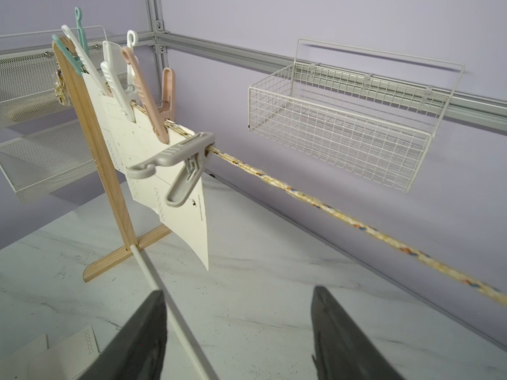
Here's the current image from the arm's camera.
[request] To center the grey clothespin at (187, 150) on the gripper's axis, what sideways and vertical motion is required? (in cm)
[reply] left: 3.1 centimetres, then up: 2.5 centimetres
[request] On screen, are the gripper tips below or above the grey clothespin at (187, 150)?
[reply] below
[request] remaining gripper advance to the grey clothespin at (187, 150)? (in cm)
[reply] 7.5 centimetres
